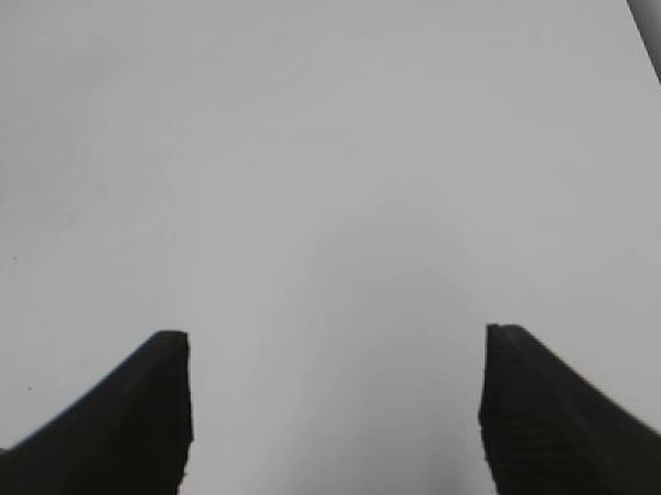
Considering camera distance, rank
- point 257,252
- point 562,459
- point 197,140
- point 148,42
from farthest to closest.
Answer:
point 148,42 → point 197,140 → point 257,252 → point 562,459

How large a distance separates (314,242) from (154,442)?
31.7 cm

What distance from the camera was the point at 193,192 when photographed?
0.435m

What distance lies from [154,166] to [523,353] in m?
0.384

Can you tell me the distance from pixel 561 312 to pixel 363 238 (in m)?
0.130

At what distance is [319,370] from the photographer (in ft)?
1.194

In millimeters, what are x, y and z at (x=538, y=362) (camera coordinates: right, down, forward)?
(33, 18, 100)

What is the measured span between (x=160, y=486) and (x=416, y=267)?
312mm

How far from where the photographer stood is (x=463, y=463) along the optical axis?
334mm

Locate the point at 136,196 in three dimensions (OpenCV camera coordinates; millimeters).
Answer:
(-130, -34, 434)

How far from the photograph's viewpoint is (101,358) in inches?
14.47

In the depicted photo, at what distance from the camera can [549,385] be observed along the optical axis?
3.67 inches

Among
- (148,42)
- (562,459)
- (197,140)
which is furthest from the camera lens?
(148,42)

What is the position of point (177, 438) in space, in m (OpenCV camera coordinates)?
(-0.026, 0.032, 0.110)

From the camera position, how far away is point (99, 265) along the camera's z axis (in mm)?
402

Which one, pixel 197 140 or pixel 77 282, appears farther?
pixel 197 140

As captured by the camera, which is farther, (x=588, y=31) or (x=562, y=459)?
(x=588, y=31)

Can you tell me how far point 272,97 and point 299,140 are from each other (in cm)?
4.9

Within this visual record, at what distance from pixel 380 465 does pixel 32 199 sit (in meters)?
0.284

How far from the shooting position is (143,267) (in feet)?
1.319

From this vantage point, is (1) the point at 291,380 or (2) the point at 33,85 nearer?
(1) the point at 291,380

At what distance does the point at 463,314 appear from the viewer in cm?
38.4

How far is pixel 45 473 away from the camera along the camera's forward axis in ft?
0.248
